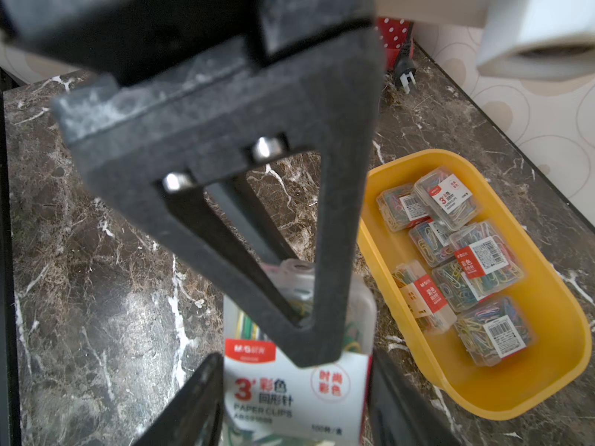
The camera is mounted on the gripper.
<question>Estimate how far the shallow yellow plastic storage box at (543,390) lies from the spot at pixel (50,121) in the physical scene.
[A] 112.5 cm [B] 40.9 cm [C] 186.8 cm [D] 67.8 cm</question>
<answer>[D]</answer>
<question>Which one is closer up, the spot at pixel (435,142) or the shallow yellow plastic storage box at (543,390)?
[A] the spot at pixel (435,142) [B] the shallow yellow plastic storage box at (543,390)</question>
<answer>[B]</answer>
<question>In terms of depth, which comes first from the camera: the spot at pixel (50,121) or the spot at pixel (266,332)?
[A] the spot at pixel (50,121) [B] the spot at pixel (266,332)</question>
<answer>[B]</answer>
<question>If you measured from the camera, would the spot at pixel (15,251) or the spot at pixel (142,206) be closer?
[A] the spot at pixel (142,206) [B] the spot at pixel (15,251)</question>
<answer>[A]</answer>
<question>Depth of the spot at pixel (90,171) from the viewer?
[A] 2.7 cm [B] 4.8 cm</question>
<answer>[B]</answer>
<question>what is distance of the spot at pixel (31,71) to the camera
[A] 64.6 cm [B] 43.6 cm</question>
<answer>[B]</answer>
